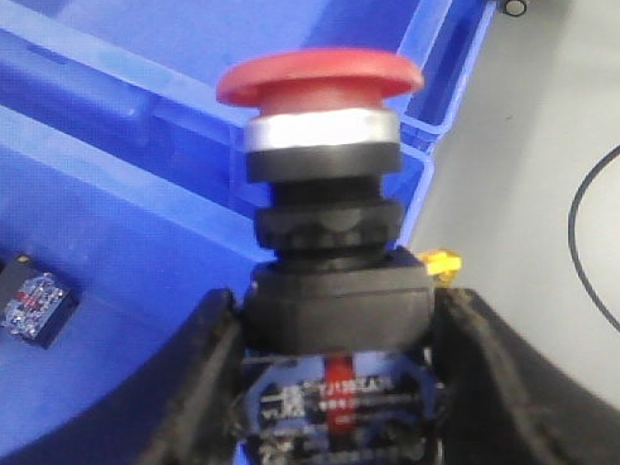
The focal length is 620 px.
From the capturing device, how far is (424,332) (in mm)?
112

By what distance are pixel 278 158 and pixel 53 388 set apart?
30.6 centimetres

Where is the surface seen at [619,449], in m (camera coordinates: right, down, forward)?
(0.036, 0.025, 0.073)

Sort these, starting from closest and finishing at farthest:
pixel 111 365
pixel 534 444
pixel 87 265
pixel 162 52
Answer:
1. pixel 534 444
2. pixel 87 265
3. pixel 111 365
4. pixel 162 52

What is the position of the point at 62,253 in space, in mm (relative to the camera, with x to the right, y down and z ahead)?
(-130, 10, 335)

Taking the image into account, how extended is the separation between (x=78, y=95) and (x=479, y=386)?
9.91 inches

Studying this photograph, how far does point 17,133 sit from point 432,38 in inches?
7.90

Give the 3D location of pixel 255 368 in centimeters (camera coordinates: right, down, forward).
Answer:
(-0.9, 2.4, 11.2)

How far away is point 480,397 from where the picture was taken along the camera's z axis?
3.79 inches

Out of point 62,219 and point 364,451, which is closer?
point 364,451

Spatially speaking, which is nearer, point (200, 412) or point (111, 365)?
point (200, 412)

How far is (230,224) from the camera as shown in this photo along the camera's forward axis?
0.248 m

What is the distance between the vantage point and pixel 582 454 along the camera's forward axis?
73 millimetres

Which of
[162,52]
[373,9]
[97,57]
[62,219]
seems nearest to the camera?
[97,57]

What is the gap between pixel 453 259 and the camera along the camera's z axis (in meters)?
0.146

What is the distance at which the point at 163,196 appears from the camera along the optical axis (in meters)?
0.249

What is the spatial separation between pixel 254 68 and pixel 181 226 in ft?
0.505

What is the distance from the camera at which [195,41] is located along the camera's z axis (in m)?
0.480

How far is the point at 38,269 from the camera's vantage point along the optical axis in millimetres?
369

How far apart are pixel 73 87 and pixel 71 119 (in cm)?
2.7

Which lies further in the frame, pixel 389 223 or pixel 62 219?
pixel 62 219

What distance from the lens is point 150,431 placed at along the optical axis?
7.5cm

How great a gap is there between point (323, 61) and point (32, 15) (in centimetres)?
22.8
